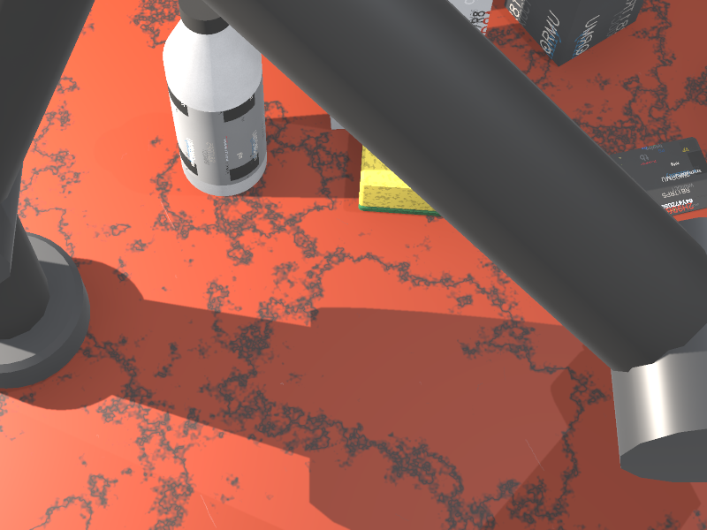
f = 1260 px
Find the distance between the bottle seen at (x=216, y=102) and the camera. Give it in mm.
It's about 730 millimetres away.
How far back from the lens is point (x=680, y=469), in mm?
The camera is 465 millimetres from point (x=680, y=469).
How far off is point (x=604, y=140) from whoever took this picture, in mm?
Point (x=604, y=140) sits about 863 millimetres away.
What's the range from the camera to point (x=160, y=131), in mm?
Its depth is about 854 millimetres.
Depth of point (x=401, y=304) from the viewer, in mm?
I'd estimate 807 millimetres.
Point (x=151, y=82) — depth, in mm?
Looks like 871 millimetres.
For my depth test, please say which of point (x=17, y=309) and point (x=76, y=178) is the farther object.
Point (x=76, y=178) is the more distant one.
